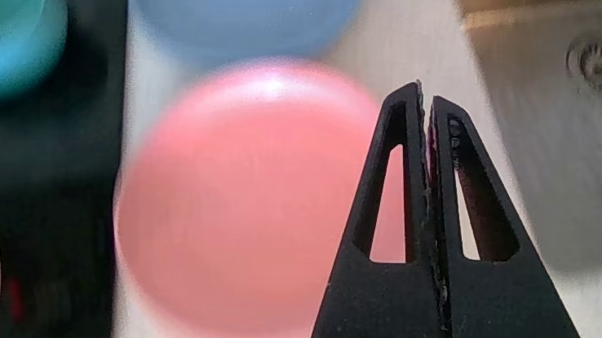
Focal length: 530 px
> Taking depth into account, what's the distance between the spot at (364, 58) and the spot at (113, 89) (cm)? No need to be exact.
20 centimetres.
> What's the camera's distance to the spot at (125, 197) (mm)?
380 millimetres.
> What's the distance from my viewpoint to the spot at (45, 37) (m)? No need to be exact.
0.42 metres.
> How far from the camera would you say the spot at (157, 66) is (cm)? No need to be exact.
45 centimetres.
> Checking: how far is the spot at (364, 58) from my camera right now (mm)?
440 millimetres.
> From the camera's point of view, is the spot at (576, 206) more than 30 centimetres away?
Yes.
